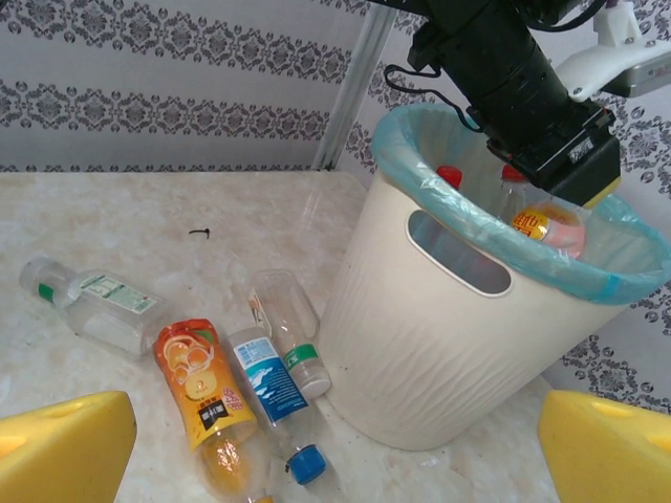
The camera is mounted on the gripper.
Check whether point 578,444 lies at a greater depth than point 427,183.
[A] No
[B] Yes
[A] No
Estimate the distance from the camera to point 574,314.
[A] 29.9cm
[B] 9.2cm
[C] 16.6cm
[D] 5.1cm
[A] 29.9cm
Depth estimate for point 245,161, please.
[A] 48.2cm
[B] 86.8cm
[B] 86.8cm
Of point 255,289 and point 81,440, which has the smaller depth?
[A] point 81,440
[B] point 255,289
[A] point 81,440
